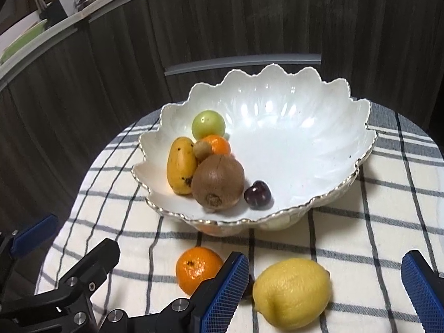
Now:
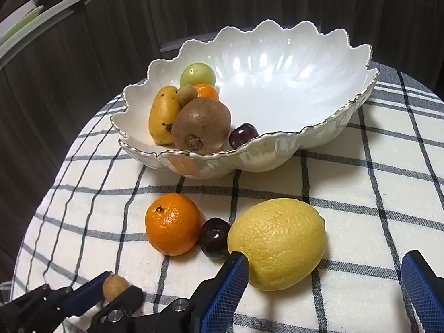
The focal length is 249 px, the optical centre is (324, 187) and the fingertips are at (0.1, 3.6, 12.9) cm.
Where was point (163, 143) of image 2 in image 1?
[183, 193]
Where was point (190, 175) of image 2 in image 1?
[214, 233]
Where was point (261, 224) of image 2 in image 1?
[281, 284]
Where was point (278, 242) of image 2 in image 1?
[295, 297]
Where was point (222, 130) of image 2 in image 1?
[238, 188]
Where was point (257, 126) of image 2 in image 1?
[268, 184]
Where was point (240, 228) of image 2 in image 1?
[264, 286]
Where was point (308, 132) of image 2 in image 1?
[316, 201]
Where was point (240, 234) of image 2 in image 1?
[264, 291]
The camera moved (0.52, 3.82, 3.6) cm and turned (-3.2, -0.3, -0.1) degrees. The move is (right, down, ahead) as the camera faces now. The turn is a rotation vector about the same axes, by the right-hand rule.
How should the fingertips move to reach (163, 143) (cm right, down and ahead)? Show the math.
Match in image 1: (183, 193)
Lens distortion: too large to triangulate
Estimated depth ≈ 21.0 cm
Right of the camera ≈ -16.2 cm
Down from the camera ≈ -4.4 cm
Offset = (right, down, depth) - fingertips = (-16.2, -4.4, 21.0) - (0.1, 3.6, 12.9) = (-16.3, -8.0, 8.1) cm
If I closed now, would that point be between the fingertips? no
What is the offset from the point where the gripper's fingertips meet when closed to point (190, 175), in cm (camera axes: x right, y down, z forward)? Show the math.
Match in image 1: (214, 233)
Lens distortion: too large to triangulate
Estimated depth ≈ 16.8 cm
Right of the camera ≈ -10.1 cm
Down from the camera ≈ -0.9 cm
Offset = (right, down, depth) - fingertips = (-10.1, -0.9, 16.8) - (0.1, 3.6, 12.9) = (-10.2, -4.5, 3.9) cm
If I closed now, would that point be between the fingertips? no
